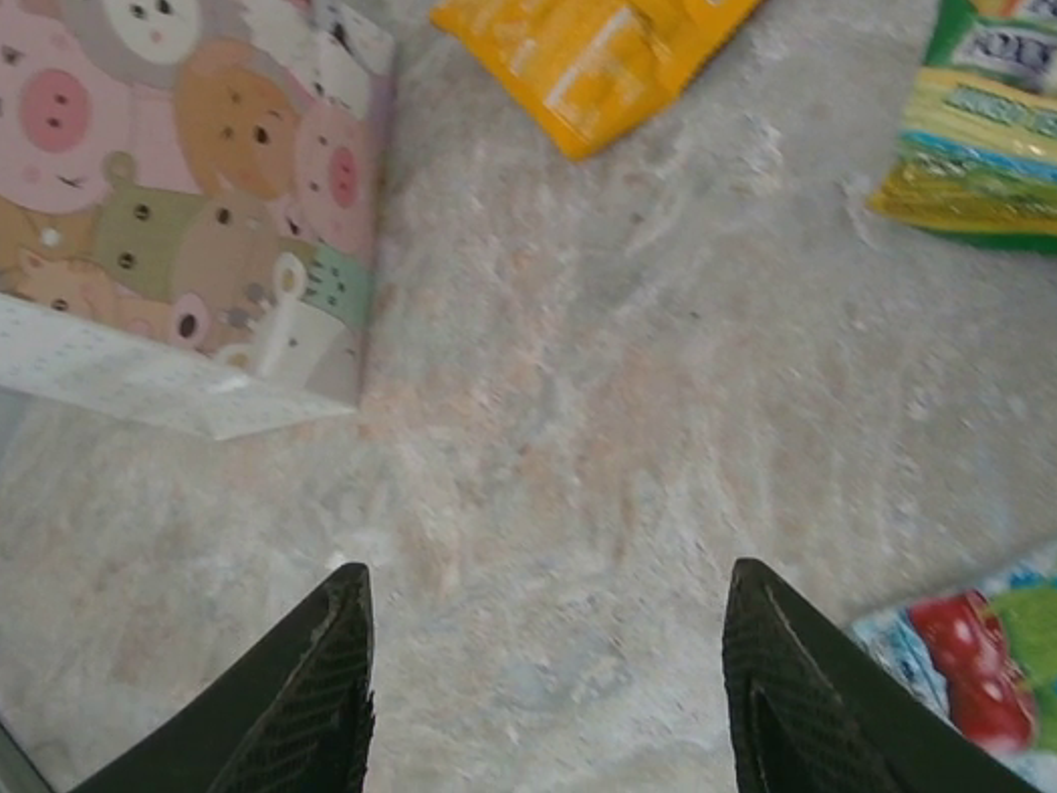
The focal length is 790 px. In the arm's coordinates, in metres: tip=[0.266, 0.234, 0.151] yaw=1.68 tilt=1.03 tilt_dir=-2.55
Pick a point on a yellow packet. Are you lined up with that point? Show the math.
Yellow packet: at (596, 11)
Going straight down, the gripper lands at: (879, 631)
Gap right in the image ≈ -0.061 m
Gap up in the image ≈ 0.220 m
Image right, in the arm's axes = (cos(yaw), sin(yaw)) = (cos(1.68), sin(1.68)) = (-0.109, 0.994)
Image up, in the arm's axes = (-sin(yaw), cos(yaw)) = (-0.994, -0.109)
Move = gap right × image right + gap up × image up = -0.061 × (-0.109, 0.994) + 0.220 × (-0.994, -0.109) = (-0.212, -0.085) m
Target = tip + move = (0.266, 0.234) + (-0.212, -0.085) = (0.054, 0.149) m
Length of the move = √((-0.212)² + (-0.085)²) = 0.228 m
Lined up (within 0.02 m)? 0.228 ≥ 0.02, so no
